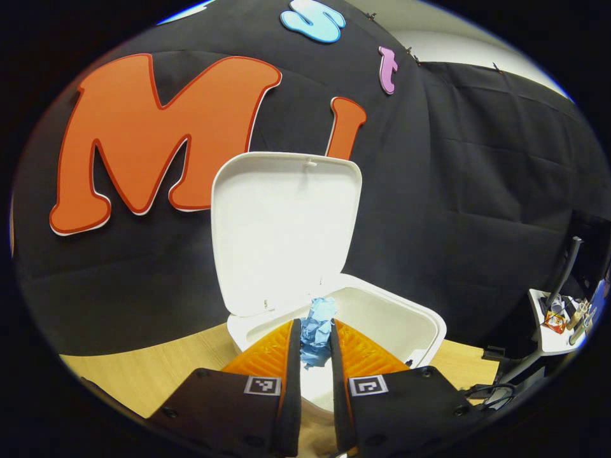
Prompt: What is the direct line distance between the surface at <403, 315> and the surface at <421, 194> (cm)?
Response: The Euclidean distance from the surface at <403, 315> to the surface at <421, 194> measures 86.6 cm.

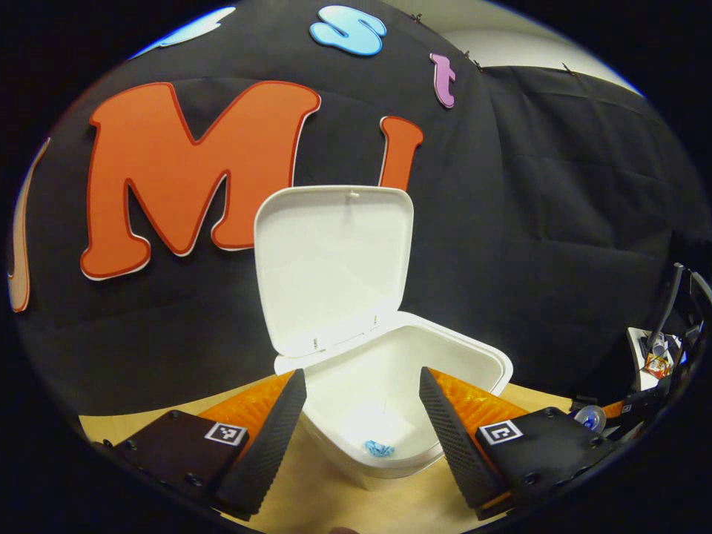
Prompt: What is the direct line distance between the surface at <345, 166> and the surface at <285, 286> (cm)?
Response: The Euclidean distance from the surface at <345, 166> to the surface at <285, 286> measures 31.5 cm.

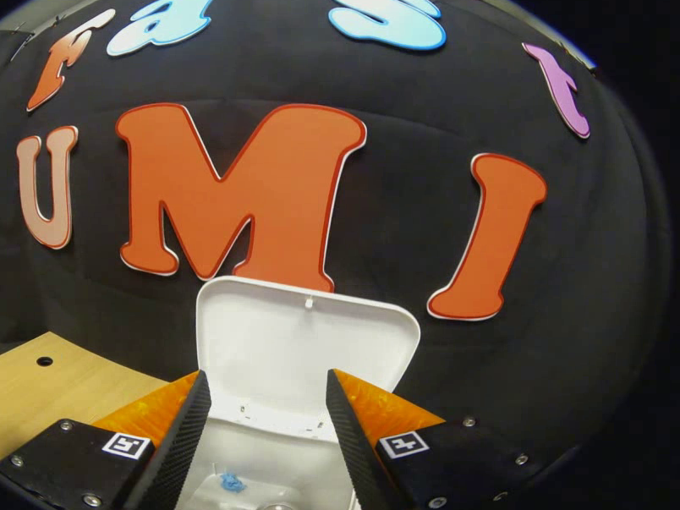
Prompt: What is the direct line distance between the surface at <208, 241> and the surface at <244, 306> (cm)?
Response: The Euclidean distance from the surface at <208, 241> to the surface at <244, 306> measures 18.5 cm.

